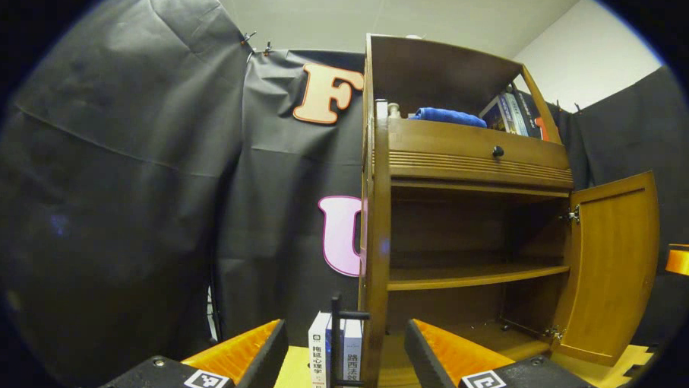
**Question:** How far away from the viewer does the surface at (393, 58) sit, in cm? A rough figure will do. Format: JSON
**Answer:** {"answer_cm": 70}

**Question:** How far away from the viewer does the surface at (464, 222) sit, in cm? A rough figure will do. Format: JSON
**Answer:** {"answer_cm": 76}

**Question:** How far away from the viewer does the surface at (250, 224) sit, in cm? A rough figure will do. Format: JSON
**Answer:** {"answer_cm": 63}

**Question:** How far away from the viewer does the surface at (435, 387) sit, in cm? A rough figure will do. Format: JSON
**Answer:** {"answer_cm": 7}

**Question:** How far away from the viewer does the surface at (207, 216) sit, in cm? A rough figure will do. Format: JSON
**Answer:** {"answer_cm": 51}

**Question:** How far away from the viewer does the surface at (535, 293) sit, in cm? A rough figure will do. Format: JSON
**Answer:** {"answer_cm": 52}

